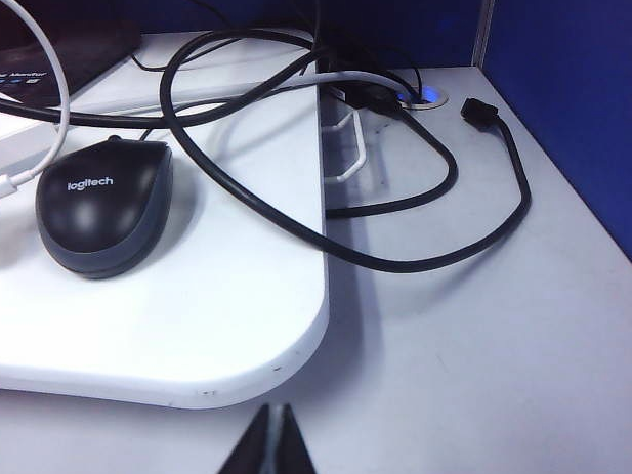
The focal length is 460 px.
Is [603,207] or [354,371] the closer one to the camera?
[354,371]

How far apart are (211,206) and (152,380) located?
0.357 feet

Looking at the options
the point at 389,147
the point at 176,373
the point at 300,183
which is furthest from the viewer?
the point at 389,147

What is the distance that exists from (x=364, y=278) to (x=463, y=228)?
0.303ft

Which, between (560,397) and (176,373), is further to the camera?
(560,397)

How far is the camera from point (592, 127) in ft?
1.142

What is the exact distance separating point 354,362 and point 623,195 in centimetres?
22.0

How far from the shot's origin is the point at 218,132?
0.328 m

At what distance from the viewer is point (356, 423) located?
0.221 metres

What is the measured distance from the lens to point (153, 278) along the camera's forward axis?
21.5 cm

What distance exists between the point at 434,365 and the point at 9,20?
48.9 centimetres

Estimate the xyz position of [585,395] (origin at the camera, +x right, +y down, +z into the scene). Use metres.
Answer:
(0.133, 0.078, 0.231)

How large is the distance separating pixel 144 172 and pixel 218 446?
0.134 m

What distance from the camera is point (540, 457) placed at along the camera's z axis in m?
0.208

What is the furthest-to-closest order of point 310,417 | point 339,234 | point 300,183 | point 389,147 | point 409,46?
point 409,46
point 389,147
point 339,234
point 300,183
point 310,417

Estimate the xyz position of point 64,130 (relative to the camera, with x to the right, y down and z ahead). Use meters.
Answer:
(-0.126, -0.053, 0.234)

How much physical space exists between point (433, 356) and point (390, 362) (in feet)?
0.078

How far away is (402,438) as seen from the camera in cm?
21.5

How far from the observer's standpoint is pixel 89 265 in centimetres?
20.7

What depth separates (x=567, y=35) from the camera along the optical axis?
375mm

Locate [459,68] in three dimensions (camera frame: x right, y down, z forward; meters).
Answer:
(0.181, -0.213, 0.586)

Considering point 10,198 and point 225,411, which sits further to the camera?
point 10,198

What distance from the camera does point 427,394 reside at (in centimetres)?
23.3
